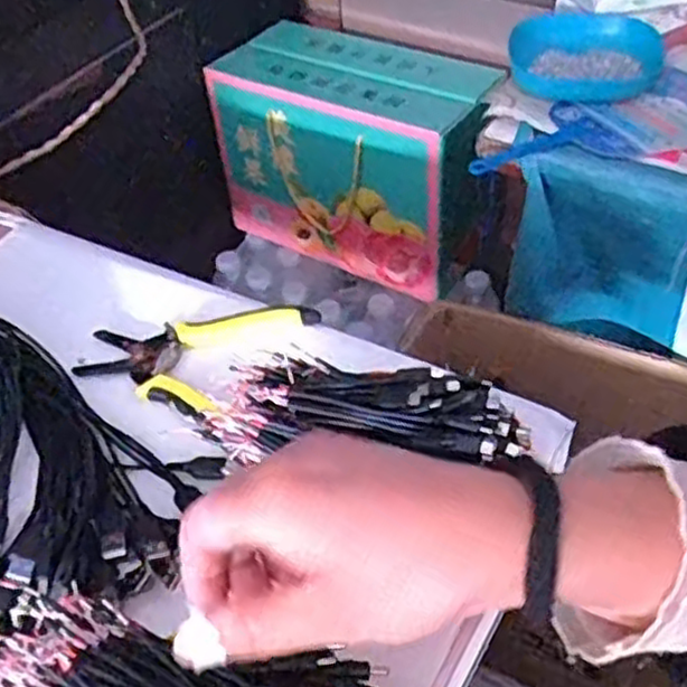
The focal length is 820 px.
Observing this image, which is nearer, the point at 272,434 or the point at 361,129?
the point at 272,434

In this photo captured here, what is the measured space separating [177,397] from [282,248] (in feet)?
1.940

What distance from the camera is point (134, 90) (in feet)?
3.220

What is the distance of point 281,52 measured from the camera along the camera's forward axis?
997 mm

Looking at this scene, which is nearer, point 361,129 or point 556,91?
point 556,91

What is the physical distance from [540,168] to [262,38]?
47.5 cm

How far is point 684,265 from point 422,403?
0.376 meters

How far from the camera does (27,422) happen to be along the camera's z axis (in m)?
0.522

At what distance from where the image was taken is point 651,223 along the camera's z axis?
0.678 metres

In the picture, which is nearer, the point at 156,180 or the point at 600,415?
the point at 600,415

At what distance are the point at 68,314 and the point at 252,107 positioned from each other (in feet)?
1.455

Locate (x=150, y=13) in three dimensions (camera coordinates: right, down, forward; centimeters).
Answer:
(-22.0, -37.6, 94.0)

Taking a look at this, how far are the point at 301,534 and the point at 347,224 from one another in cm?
76.5

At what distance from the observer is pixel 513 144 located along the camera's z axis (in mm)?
705

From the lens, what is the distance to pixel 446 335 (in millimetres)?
848

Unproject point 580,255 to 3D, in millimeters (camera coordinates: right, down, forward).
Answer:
(222, -82, 760)

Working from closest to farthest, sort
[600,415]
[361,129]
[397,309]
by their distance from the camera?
[600,415]
[361,129]
[397,309]

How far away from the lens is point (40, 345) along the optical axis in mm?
597

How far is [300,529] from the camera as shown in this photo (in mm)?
270

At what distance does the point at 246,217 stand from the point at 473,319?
1.315ft

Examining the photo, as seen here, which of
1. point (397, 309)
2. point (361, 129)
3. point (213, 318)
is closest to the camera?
point (213, 318)

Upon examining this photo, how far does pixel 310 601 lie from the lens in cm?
27.6

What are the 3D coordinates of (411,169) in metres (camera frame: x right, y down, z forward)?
(0.074, -0.191, 0.895)
